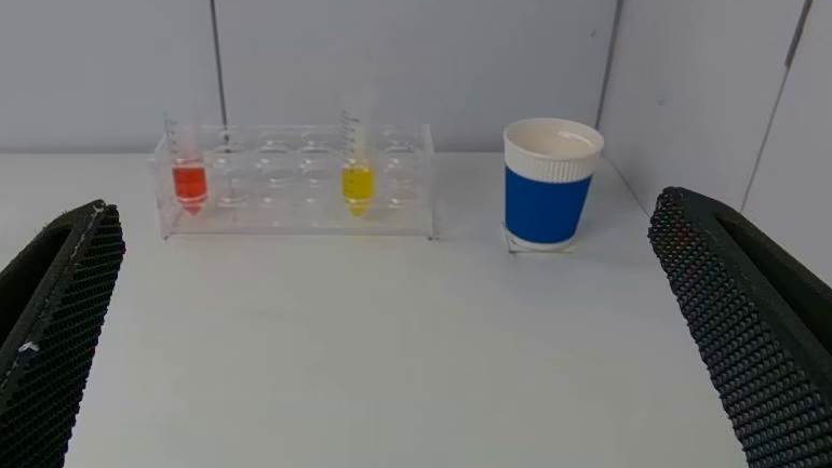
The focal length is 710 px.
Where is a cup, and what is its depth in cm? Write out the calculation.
Location: (550, 143)
Endpoints: (553, 118), (553, 250)
Apparent span = 250 - 118 = 132 px
Physical span: about 10.8 cm
Distance from the camera = focal length * physical span / apparent span = 710 * 10.8 / 132 = 58.1 cm
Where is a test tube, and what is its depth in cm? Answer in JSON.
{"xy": [363, 97], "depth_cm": 73.5}
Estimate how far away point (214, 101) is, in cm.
74.2
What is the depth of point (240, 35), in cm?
70.3
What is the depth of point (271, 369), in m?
0.467
